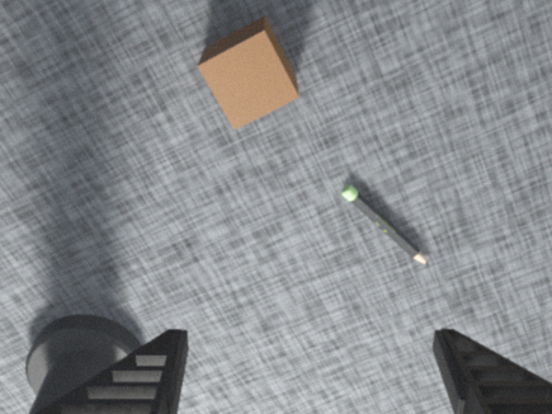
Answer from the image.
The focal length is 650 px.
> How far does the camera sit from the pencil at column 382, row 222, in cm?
44.8 cm
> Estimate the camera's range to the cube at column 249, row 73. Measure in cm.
36.4 cm
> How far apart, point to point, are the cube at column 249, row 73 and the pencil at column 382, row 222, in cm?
14.9 cm
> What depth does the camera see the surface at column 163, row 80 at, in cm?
40.9 cm
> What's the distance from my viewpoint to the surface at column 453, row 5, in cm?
39.0 cm
